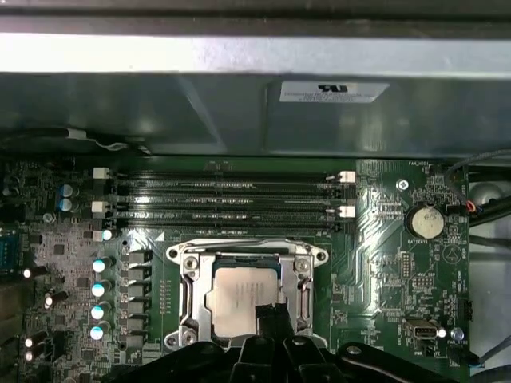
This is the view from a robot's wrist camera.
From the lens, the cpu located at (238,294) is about nineteen centimetres away.
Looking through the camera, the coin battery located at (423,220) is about twenty centimetres away.
